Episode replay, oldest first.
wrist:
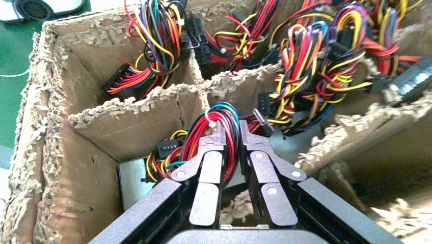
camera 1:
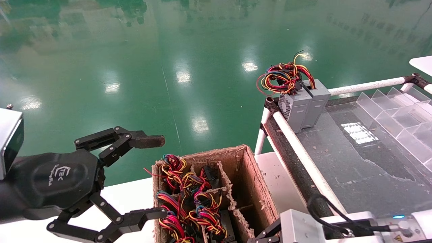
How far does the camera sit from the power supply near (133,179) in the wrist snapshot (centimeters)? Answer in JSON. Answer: {"estimate_cm": 24.9}
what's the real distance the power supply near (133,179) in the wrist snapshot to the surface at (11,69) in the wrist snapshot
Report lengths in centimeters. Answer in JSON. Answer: {"estimate_cm": 153.7}
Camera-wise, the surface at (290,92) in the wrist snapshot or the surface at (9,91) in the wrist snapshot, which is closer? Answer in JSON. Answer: {"estimate": "surface at (290,92) in the wrist snapshot"}
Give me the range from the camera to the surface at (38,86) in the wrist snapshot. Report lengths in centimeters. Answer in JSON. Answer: {"estimate_cm": 17.0}
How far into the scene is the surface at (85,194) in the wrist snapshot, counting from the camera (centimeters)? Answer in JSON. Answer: {"estimate_cm": 18.2}
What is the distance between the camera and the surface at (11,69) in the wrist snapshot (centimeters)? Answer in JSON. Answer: {"estimate_cm": 126.3}
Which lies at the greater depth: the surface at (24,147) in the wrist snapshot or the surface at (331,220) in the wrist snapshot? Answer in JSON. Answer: {"estimate": "surface at (24,147) in the wrist snapshot"}
